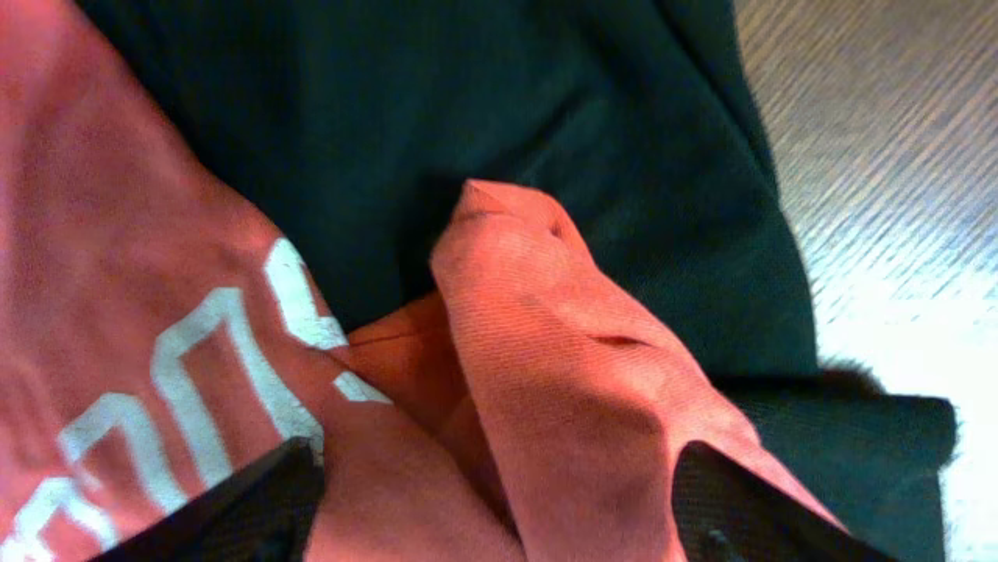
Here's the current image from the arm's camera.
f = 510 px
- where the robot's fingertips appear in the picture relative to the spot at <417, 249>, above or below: below
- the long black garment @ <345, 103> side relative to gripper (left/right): left
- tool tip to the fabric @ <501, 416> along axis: 0.015 metres
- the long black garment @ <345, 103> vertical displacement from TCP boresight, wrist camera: 0.058 metres up
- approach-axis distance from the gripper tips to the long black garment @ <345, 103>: 0.065 metres
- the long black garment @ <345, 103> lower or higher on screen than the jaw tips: higher
